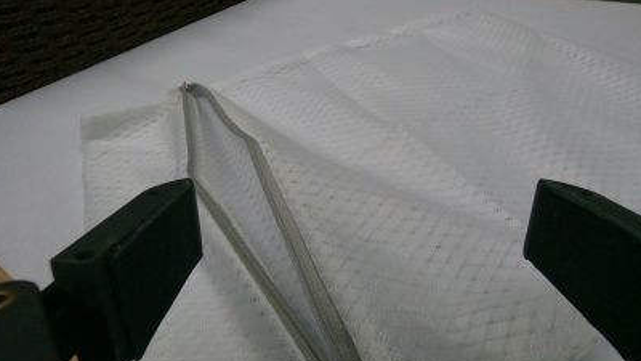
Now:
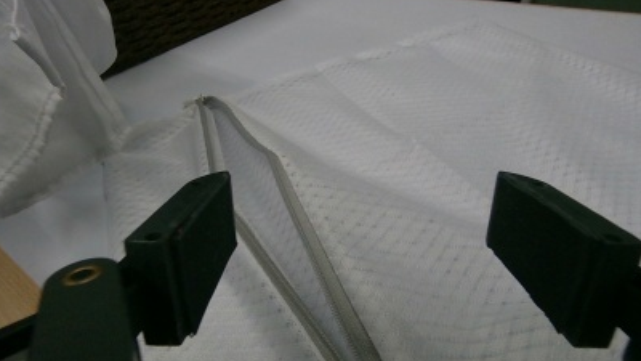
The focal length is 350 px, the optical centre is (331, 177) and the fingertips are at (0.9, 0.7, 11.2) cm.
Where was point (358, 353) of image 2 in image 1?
[332, 343]
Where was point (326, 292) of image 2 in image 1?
[302, 281]
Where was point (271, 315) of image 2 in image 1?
[247, 304]
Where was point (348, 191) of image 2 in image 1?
[330, 178]
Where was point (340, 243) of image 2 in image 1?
[318, 230]
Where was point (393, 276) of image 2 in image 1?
[372, 264]
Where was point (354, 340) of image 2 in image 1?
[330, 329]
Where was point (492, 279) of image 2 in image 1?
[475, 268]
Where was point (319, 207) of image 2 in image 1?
[298, 194]
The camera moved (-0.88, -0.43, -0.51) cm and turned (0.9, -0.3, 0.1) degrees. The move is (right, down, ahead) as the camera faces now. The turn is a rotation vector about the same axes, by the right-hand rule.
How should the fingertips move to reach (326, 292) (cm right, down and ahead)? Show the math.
Match in image 1: (302, 281)
Lens distortion: small
Corrected for the turn = (302, 281) rotated by (-0.9, 0.3, -0.1) degrees = (304, 287)
Parallax in x = 304 - 326 = -22 px
Pixels from centre = 304 - 331 = -27 px
Depth = (focal length * move right - pixels from centre * move ahead) / parallax = (350 * (-0.88) - (-27) * (-0.51)) / (-22) = (-308 - 13.77) / (-22) = -321.77 / (-22) = 14.6 cm
Right of the camera = (x - centre x) * depth / focal length = (326 - 331) * 14.6 / 350 = -0.2 cm
Down from the camera = (y - centre y) * depth / focal length = (292 - 177) * 14.6 / 350 = 4.8 cm
Offset = (right, down, depth) - fingertips = (-0.2, 4.8, 14.6) - (0.9, 0.7, 11.2) = (-1.1, 4.1, 3.4) cm
Between the fingers? no
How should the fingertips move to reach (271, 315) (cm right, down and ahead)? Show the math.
Match in image 1: (247, 304)
Lens distortion: small
Corrected for the turn = (247, 304) rotated by (-0.9, 0.3, -0.1) degrees = (249, 310)
Parallax in x = 249 - 271 = -22 px
Pixels from centre = 249 - 331 = -82 px
Depth = (focal length * move right - pixels from centre * move ahead) / parallax = (350 * (-0.88) - (-82) * (-0.51)) / (-22) = (-308 - 41.82) / (-22) = -349.82 / (-22) = 15.9 cm
Right of the camera = (x - centre x) * depth / focal length = (271 - 331) * 15.9 / 350 = -2.7 cm
Down from the camera = (y - centre y) * depth / focal length = (315 - 177) * 15.9 / 350 = 6.3 cm
Offset = (right, down, depth) - fingertips = (-2.7, 6.3, 15.9) - (0.9, 0.7, 11.2) = (-3.6, 5.6, 4.7) cm
Between the fingers? no
